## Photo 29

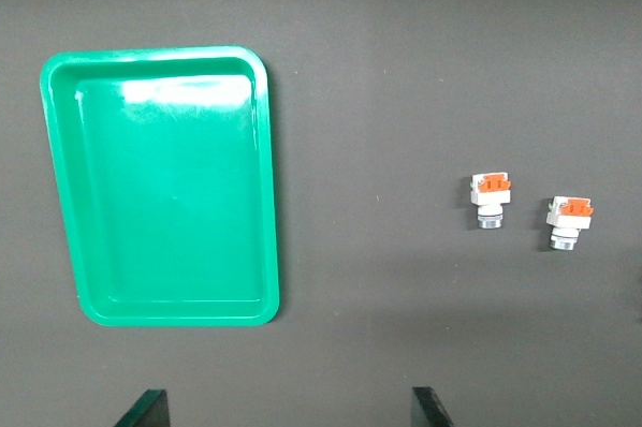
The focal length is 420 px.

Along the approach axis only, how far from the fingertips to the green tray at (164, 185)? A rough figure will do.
Around 370 millimetres.
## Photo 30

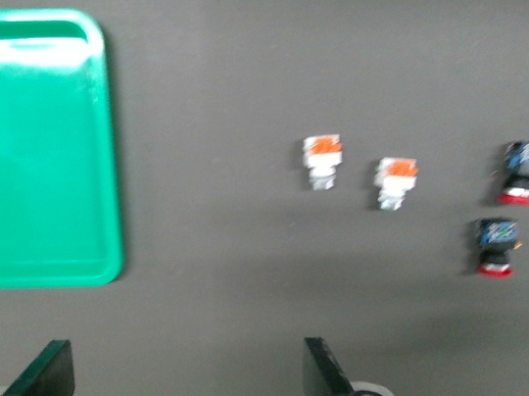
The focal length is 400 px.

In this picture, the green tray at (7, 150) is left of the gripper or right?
Left.
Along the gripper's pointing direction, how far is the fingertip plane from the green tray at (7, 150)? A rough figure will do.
Around 343 millimetres.
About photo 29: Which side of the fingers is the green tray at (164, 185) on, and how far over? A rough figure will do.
183 millimetres to the left.
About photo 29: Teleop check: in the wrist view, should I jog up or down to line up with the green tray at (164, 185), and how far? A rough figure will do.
123 millimetres up.
